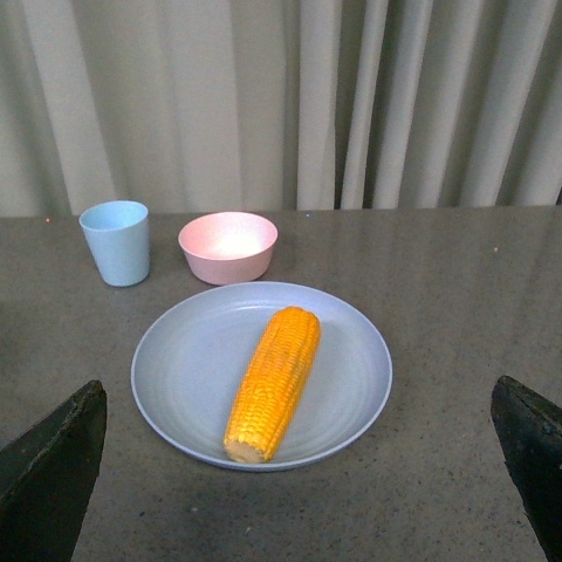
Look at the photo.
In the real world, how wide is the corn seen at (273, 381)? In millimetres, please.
47 millimetres

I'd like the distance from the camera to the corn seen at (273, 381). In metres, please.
0.354 metres

